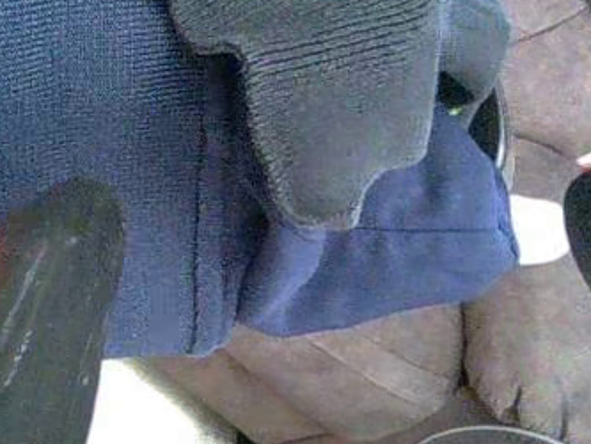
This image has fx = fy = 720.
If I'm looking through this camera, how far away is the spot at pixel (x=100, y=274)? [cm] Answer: Around 8.6 cm.
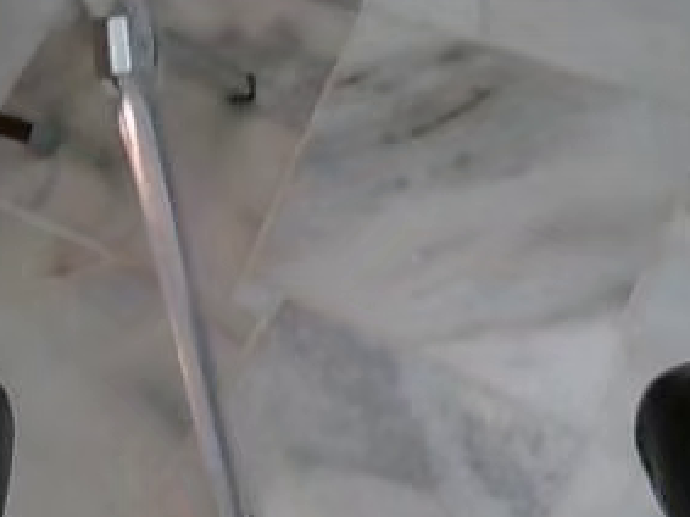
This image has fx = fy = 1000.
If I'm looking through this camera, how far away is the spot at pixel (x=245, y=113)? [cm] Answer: Around 91.3 cm.
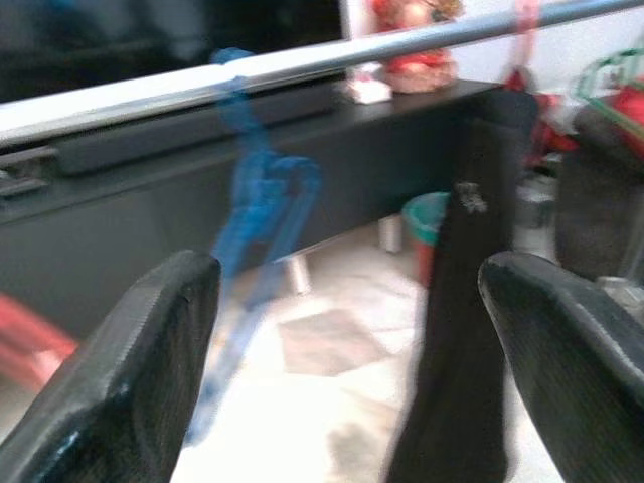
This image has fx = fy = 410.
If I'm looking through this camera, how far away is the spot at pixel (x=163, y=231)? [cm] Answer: Around 94.1 cm.
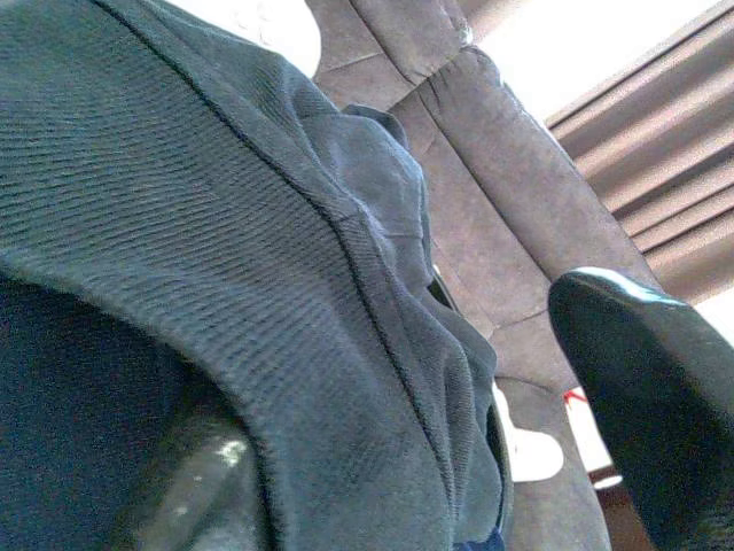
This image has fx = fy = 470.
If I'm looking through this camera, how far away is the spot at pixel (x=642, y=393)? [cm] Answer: Around 7.3 cm.
